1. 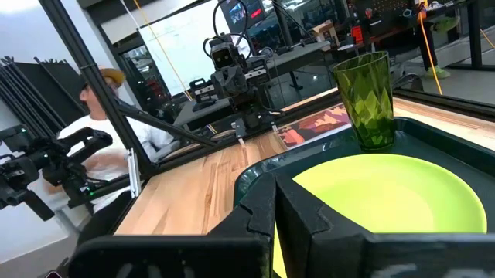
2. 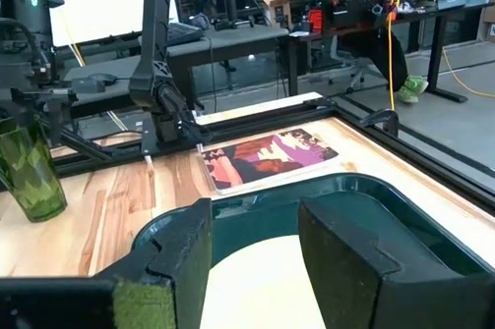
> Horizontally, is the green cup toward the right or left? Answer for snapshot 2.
Left.
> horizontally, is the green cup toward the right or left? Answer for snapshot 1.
Right.
